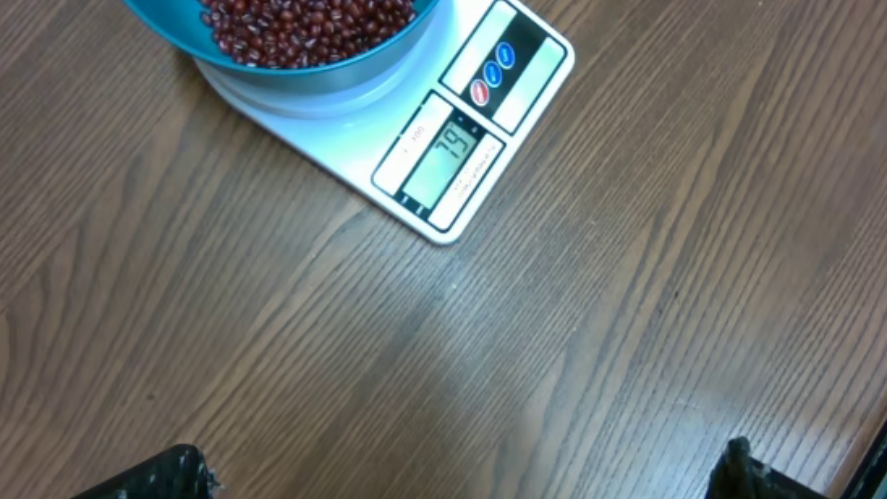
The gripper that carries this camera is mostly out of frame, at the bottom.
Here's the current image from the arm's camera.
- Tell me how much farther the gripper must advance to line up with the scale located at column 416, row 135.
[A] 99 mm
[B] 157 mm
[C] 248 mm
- C
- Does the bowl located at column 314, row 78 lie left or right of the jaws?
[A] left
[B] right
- A
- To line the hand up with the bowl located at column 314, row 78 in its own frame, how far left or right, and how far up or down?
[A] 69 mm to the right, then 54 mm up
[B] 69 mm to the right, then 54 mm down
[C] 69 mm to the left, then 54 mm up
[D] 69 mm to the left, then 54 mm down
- C
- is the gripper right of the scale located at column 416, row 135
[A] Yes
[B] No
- A
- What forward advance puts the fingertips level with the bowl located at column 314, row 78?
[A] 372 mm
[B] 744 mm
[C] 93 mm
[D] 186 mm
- D
